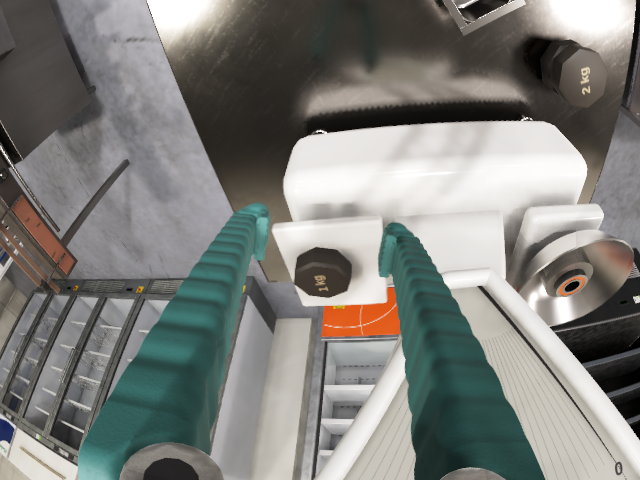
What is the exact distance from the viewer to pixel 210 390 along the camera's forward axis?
0.274ft

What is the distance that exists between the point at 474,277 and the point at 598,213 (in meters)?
0.217

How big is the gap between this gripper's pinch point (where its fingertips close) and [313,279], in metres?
0.131

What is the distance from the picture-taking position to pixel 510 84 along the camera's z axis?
437 mm

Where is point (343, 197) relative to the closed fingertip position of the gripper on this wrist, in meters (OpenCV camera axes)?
(0.026, -0.055, 0.122)

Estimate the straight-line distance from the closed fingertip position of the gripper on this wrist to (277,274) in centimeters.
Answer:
57.4

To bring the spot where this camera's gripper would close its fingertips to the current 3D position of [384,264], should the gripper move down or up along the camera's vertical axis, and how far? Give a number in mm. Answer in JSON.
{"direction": "down", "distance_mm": 22}

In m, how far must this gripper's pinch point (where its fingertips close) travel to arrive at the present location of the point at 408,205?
0.172

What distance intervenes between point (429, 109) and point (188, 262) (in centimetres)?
251.4

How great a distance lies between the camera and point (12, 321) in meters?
3.575

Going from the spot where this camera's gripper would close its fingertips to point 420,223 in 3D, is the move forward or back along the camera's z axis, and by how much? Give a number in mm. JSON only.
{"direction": "forward", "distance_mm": 119}

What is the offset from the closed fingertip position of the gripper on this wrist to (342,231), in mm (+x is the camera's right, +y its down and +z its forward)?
(23, -9, 97)

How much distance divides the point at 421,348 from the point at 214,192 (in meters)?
2.083

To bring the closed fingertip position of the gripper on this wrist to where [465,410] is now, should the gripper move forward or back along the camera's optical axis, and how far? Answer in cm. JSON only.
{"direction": "back", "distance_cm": 23.3}

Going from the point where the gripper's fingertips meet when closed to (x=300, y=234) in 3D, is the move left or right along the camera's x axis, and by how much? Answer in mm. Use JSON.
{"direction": "left", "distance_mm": 29}

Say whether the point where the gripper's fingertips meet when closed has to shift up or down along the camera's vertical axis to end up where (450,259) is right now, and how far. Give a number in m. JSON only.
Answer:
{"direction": "down", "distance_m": 0.025}

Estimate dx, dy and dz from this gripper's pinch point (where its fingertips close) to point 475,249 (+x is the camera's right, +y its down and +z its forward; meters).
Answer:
(0.188, 0.013, 0.069)

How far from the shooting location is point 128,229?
7.811 feet

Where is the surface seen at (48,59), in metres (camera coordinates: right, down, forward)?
(-1.392, -0.925, 1.072)

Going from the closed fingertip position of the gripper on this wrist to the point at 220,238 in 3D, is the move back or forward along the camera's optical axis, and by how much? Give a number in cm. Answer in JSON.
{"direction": "back", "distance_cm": 10.9}
